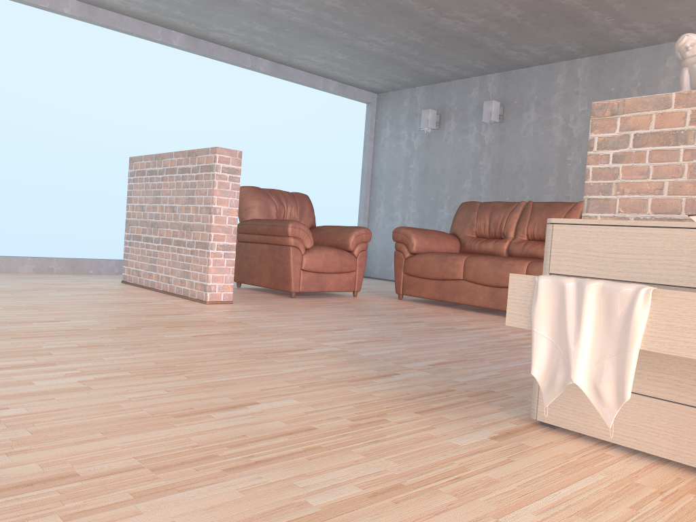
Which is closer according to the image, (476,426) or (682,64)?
(476,426)

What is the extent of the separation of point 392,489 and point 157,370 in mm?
1161

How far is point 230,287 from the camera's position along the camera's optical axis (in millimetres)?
4167

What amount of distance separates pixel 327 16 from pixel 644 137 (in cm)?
398

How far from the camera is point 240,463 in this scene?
132 centimetres

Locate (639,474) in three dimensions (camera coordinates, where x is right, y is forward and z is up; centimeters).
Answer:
(70, 144, -51)

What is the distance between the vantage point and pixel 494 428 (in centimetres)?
172

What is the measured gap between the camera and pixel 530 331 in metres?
3.89

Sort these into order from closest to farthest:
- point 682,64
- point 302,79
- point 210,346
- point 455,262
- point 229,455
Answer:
point 229,455 < point 682,64 < point 210,346 < point 455,262 < point 302,79

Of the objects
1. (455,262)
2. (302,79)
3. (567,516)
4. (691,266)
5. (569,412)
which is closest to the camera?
(567,516)

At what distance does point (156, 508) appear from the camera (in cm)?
109

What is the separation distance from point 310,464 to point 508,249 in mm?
4192

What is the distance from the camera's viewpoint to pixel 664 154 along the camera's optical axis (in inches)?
77.1

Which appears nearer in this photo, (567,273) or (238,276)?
(567,273)

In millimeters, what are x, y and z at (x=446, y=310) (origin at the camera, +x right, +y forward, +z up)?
(771, 4734, -392)

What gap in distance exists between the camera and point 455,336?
3.44 metres

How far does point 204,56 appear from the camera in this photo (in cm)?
640

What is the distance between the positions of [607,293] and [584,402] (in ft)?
1.35

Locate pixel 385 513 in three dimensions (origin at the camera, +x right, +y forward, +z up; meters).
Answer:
(0.07, 1.13, -0.47)

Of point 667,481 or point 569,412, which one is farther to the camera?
point 569,412

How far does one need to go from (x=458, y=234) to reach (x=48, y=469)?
486cm

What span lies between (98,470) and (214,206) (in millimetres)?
2940

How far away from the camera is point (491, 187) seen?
6724mm
